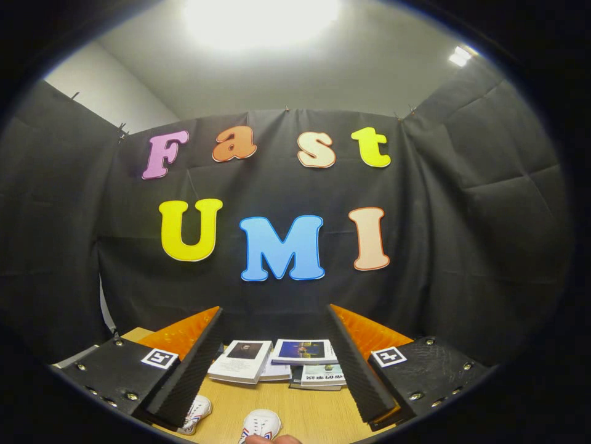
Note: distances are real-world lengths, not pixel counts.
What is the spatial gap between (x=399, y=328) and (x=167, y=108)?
160.09 inches

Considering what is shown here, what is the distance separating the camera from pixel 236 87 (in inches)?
84.73

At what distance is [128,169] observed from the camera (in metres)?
0.94

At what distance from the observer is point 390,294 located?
0.79 m

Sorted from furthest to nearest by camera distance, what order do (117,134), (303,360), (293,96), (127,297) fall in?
(293,96) → (117,134) → (127,297) → (303,360)

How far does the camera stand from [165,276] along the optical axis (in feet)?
2.61

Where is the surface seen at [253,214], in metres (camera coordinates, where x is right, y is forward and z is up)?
(-0.184, 0.870, 0.036)

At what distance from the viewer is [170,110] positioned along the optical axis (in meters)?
2.40

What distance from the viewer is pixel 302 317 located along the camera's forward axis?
77.2 centimetres

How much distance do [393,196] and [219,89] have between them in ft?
9.43

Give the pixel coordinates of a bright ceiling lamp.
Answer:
(260, 18)

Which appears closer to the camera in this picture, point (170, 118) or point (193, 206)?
point (193, 206)

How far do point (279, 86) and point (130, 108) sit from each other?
2.05m

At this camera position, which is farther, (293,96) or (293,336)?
(293,96)

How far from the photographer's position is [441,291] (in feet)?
2.12

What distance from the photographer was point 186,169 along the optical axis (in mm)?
936

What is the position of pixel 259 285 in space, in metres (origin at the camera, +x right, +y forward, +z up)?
(-0.148, 0.801, -0.308)

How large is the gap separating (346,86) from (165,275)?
301.1 cm
